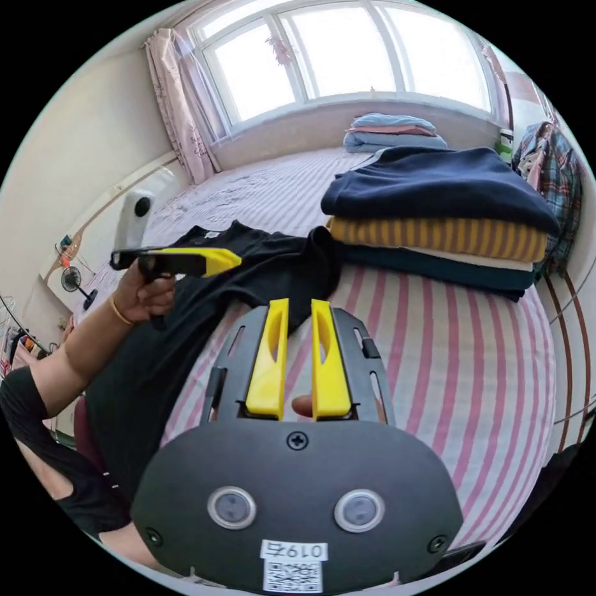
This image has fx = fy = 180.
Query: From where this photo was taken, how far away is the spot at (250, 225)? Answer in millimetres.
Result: 488 mm
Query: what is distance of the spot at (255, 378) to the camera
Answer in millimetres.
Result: 67 mm
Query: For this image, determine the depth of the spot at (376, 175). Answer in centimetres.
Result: 22.8 cm
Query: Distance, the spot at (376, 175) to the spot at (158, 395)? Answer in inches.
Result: 19.6 in
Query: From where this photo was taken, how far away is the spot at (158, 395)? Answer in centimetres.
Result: 21.2 cm
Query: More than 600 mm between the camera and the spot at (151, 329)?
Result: No
